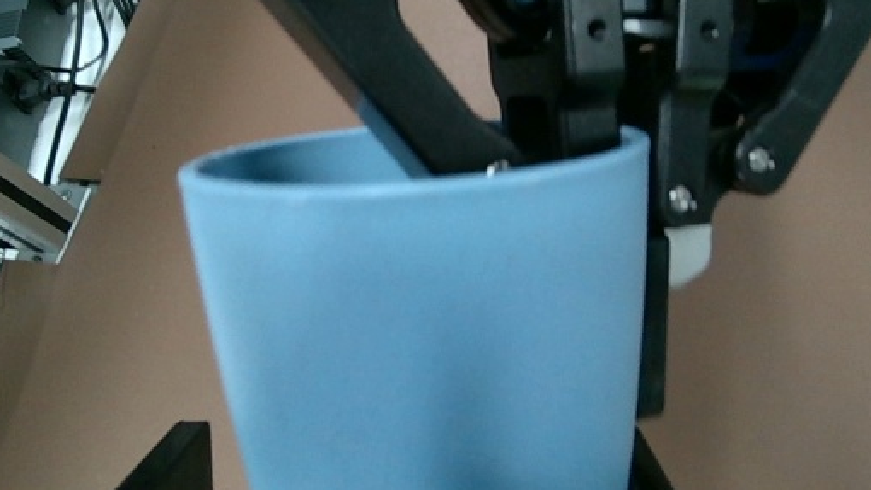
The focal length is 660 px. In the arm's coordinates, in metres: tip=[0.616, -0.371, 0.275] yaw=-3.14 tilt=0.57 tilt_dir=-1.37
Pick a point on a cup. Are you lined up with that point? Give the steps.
Cup: at (424, 337)
Going straight down, the gripper lands at: (409, 436)
Gap right in the image ≈ 0.017 m
Gap up in the image ≈ 0.004 m
Image right, in the arm's axes = (cos(yaw), sin(yaw)) = (cos(-3.14), sin(-3.14)) = (-1.000, -0.002)
Image up, in the arm's axes = (-sin(yaw), cos(yaw)) = (0.002, -1.000)
Move = gap right × image right + gap up × image up = 0.017 × (-1.000, -0.002) + 0.004 × (0.002, -1.000) = (-0.017, -0.004) m
New position = tip + move = (0.616, -0.371) + (-0.017, -0.004) = (0.599, -0.375) m
Distance to move = √((-0.017)² + (-0.004)²) = 0.017 m
Lined up (within 0.02 m)? 0.017 < 0.02, so yes
